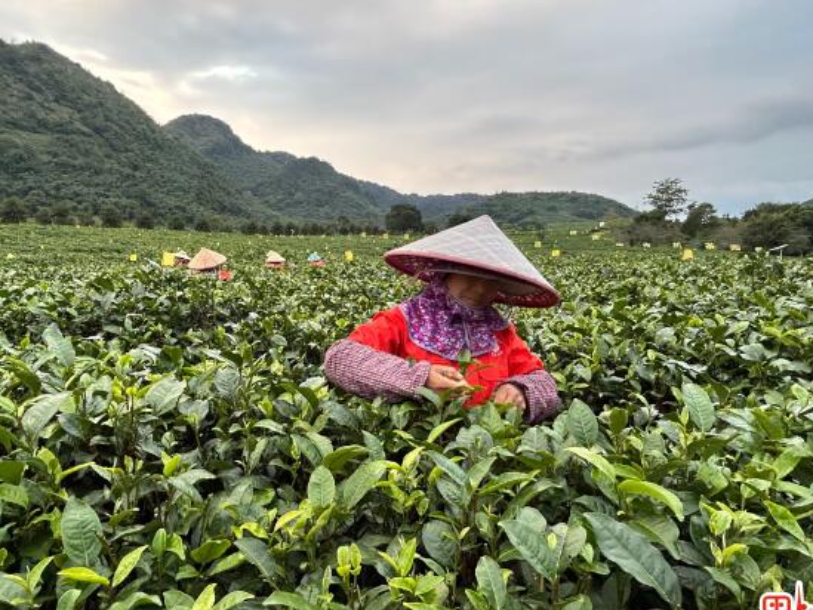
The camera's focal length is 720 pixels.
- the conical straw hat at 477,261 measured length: 0.39 m
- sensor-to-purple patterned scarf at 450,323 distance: 1.66 m
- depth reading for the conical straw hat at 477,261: 1.54 m
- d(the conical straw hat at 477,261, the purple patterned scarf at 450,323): 0.18 m
